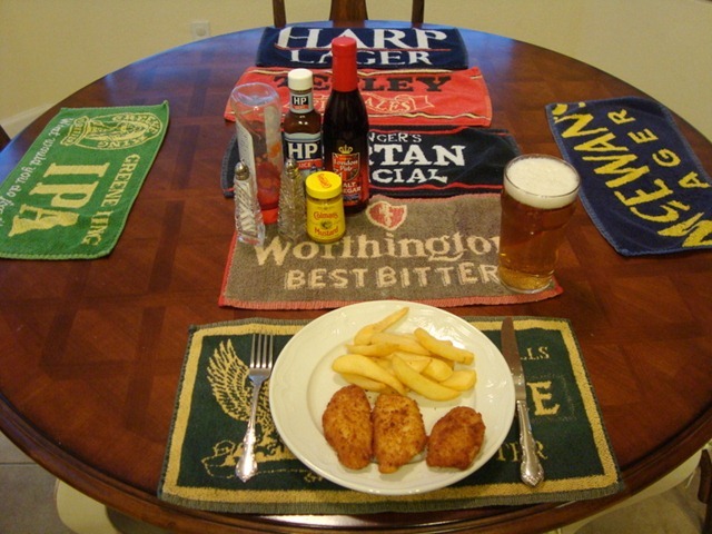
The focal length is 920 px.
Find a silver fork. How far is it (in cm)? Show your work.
Location: (257, 381)
Opposite edges: (244, 481), (264, 334)
Span in the image = √((264 − 244)² + (481 − 334)²) = 148 px
Real span ≈ 16.9 cm
Distance from the camera = focal length × real span / span in the image = 920 × 16.9 / 148 = 105.1 cm
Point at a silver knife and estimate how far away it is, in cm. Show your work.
Location: (522, 411)
Opposite edges: (506, 319), (533, 486)
Span in the image = √((533 − 506)² + (486 − 319)²) = 169 px
Real span ≈ 18.0 cm
Distance from the camera = focal length × real span / span in the image = 920 × 18.0 / 169 = 98.0 cm
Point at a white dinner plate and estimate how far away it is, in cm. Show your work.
Location: (320, 383)
Opposite edges: (269, 392), (512, 396)
Span in the image = √((512 − 269)² + (396 − 392)²) = 243 px
Real span ≈ 26.4 cm
Distance from the camera = focal length × real span / span in the image = 920 × 26.4 / 243 = 100.0 cm
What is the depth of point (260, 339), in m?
1.075
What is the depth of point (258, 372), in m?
1.043
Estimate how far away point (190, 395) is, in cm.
102.4
